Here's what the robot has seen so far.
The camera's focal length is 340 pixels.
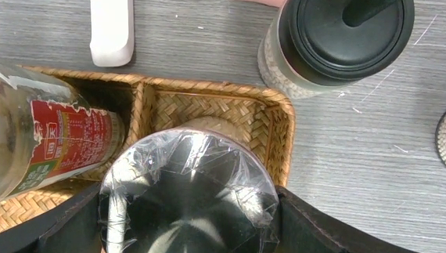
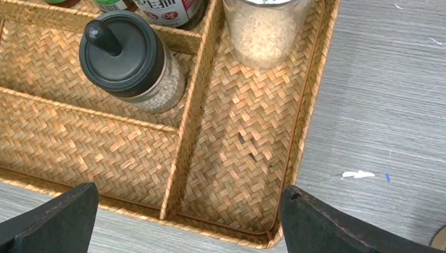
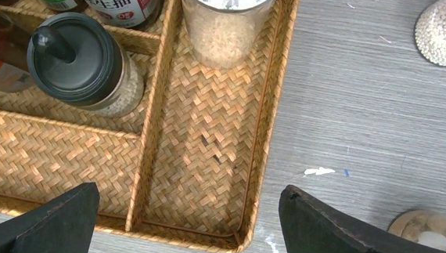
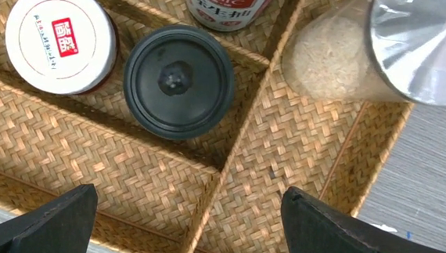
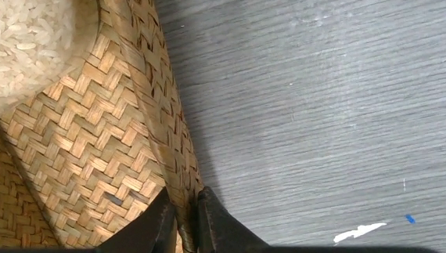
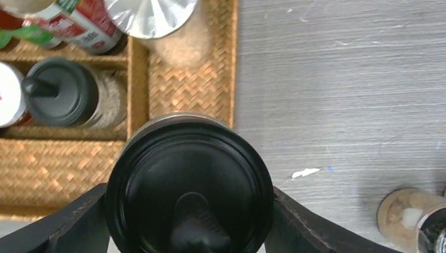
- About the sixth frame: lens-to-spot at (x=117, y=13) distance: 9.3 in.
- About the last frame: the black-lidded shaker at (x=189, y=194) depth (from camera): 4.6 in.
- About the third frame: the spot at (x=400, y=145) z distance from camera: 13.7 in.
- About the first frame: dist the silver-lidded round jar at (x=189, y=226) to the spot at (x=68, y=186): 6.1 in.
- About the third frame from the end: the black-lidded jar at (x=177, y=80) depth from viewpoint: 5.7 in.
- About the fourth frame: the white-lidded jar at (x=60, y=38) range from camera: 7.4 in.
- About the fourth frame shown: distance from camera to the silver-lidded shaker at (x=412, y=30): 5.8 in.
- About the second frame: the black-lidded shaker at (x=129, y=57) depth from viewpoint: 9.7 in.
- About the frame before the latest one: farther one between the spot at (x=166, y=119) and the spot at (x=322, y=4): The spot at (x=322, y=4).
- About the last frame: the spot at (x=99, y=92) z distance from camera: 12.1 in.
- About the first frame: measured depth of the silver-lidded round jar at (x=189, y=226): 4.7 in.
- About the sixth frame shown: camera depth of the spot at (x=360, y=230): 15.0 in.
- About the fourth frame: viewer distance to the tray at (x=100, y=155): 11.4 in.
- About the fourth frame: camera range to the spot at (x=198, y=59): 7.2 in.
